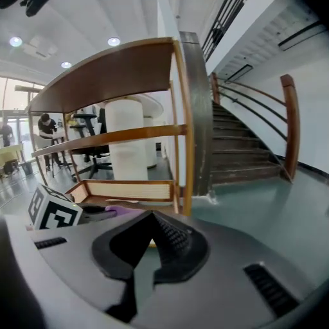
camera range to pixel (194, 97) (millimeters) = 514
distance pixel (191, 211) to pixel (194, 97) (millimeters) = 679
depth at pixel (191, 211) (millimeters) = 549
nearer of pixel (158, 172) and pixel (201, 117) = pixel (201, 117)
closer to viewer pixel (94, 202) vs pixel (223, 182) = pixel (94, 202)
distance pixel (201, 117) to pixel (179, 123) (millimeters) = 140
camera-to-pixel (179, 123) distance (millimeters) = 562
